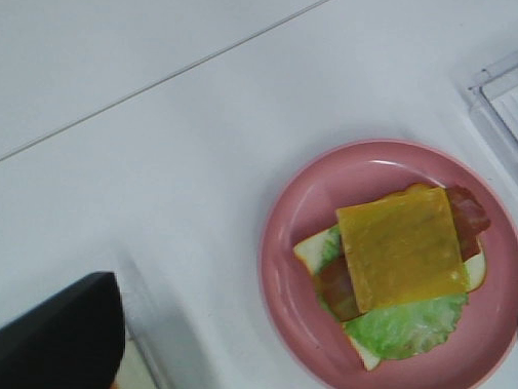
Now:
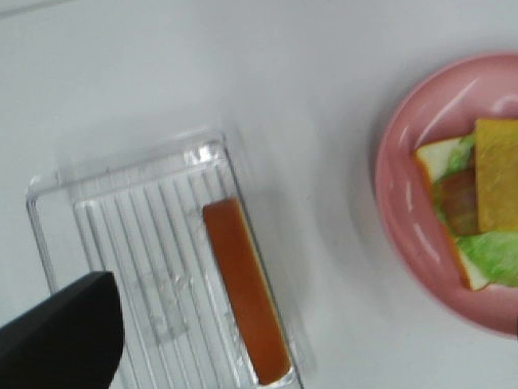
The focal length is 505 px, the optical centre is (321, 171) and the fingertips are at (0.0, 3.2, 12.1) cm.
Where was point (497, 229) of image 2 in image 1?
[376, 307]
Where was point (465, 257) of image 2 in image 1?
[354, 340]
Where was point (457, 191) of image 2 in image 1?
[334, 279]
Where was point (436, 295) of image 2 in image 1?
[334, 385]
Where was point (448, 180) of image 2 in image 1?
[324, 270]
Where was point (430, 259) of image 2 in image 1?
[327, 349]
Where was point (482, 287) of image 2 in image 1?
[376, 366]
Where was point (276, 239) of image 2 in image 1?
[184, 362]
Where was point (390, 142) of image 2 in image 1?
[269, 245]
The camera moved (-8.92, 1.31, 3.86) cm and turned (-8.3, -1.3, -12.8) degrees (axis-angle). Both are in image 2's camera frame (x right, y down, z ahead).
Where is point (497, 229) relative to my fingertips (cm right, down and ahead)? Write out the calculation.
Match in image 1: (376, 307)
Lens distortion: small
Corrected for the turn = (376, 307) rotated by (8.3, 1.3, 12.8) degrees = (363, 241)
Shift in x = 363 - 497 = -134 px
Pixels from centre = 363 - 321 = 42 px
Depth = (focal length · move right - pixels from centre · move ahead) / shift = (505 · (-8.92) - 42 · 3.86) / (-134) = (-4504.6 - 162.12) / (-134) = -4666.72 / (-134) = 34.8 cm
Right of the camera = (x - centre x) · depth / focal length = (497 - 321) · 34.8 / 505 = 12.1 cm
Down from the camera = (y - centre y) · depth / focal length = (229 - 171) · 34.8 / 505 = 4.0 cm
Offset = (right, down, depth) - fingertips = (12.1, 4.0, 34.8) - (0.0, 3.2, 12.1) = (12.1, 0.8, 22.7) cm
Between the fingers? no
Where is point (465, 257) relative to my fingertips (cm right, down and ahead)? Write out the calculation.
Match in image 1: (354, 340)
Lens distortion: small
Corrected for the turn = (354, 340) rotated by (8.3, 1.3, 12.8) degrees = (335, 267)
Shift in x = 335 - 465 = -130 px
Pixels from centre = 335 - 321 = 14 px
Depth = (focal length · move right - pixels from centre · move ahead) / shift = (505 · (-8.92) - 14 · 3.86) / (-130) = (-4504.6 - 54.04) / (-130) = -4558.64 / (-130) = 35.1 cm
Right of the camera = (x - centre x) · depth / focal length = (465 - 321) · 35.1 / 505 = 10.0 cm
Down from the camera = (y - centre y) · depth / focal length = (257 - 171) · 35.1 / 505 = 6.0 cm
Offset = (right, down, depth) - fingertips = (10.0, 6.0, 35.1) - (0.0, 3.2, 12.1) = (10.0, 2.8, 23.0) cm
Between the fingers? no
